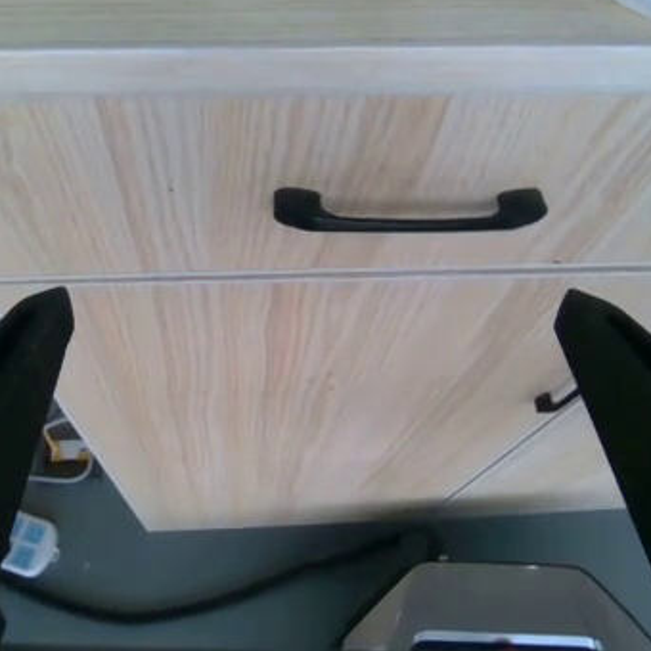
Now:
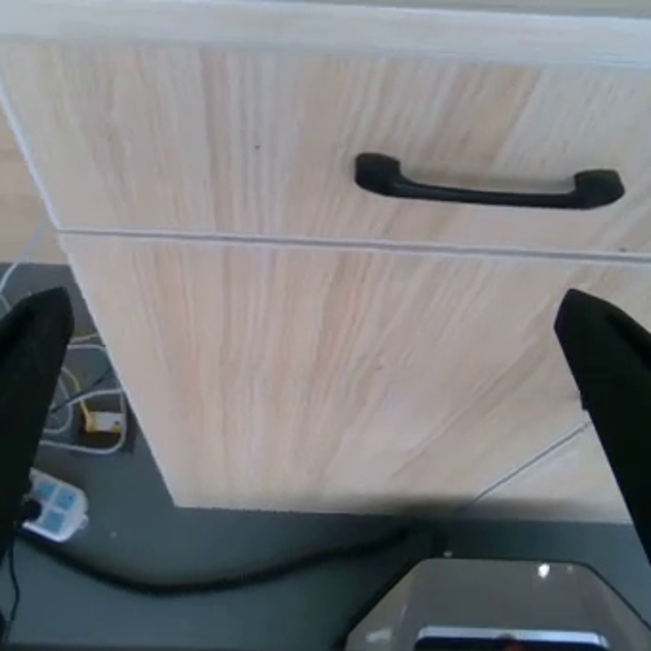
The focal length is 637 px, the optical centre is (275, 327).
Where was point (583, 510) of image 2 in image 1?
[551, 502]
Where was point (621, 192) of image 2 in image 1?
[544, 210]
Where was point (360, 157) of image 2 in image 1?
[278, 193]
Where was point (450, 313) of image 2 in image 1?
[393, 332]
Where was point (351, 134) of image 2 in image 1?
[265, 172]
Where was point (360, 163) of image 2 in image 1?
[279, 199]
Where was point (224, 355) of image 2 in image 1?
[172, 387]
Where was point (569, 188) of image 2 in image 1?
[493, 209]
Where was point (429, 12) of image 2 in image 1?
[325, 50]
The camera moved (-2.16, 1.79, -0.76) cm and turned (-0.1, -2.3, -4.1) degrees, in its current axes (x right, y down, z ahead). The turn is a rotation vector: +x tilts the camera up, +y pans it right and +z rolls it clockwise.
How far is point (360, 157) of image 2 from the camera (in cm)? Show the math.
Match in image 1: (278, 193)
Lens distortion: small
Corrected for the turn = (278, 193) rotated by (0.1, 2.3, 4.1) degrees = (313, 193)
Parallax in x = 313 - 360 = -47 px
Pixels from centre = 313 - 275 = 38 px
Depth = (focal length · move right - pixels from centre · move ahead) / parallax = (637 · (-2.16) - 38 · (-0.76)) / (-47) = (-1375.92 - (-28.88)) / (-47) = -1347.04 / (-47) = 28.7 cm
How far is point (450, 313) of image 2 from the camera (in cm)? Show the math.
Match in image 1: (393, 332)
Lens distortion: small
Corrected for the turn = (393, 332) rotated by (0.1, 2.3, 4.1) degrees = (419, 340)
Parallax in x = 419 - 450 = -31 px
Pixels from centre = 419 - 275 = 144 px
Depth = (focal length · move right - pixels from centre · move ahead) / parallax = (637 · (-2.16) - 144 · (-0.76)) / (-31) = (-1375.92 - (-109.44)) / (-31) = -1266.48 / (-31) = 40.9 cm
